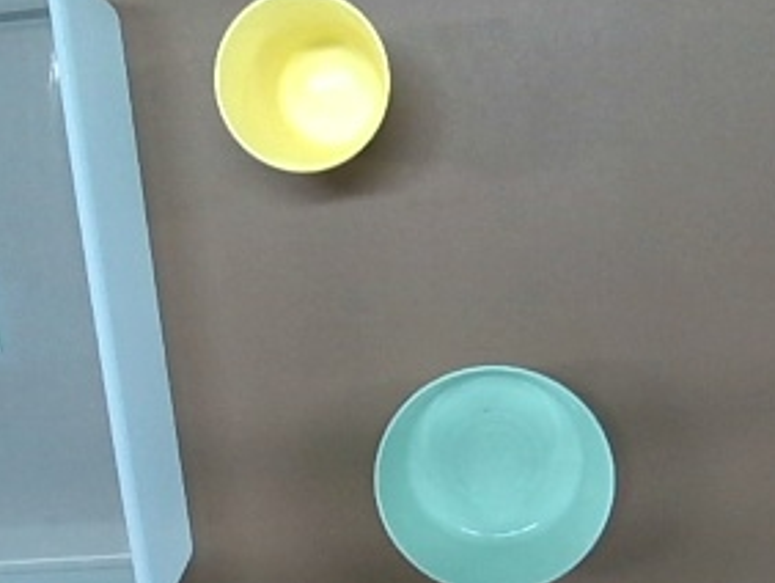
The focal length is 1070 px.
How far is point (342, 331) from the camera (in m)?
0.57
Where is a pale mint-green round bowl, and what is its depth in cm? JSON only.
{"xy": [493, 460], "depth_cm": 58.2}
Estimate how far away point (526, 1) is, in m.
0.53
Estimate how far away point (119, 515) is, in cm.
60.2
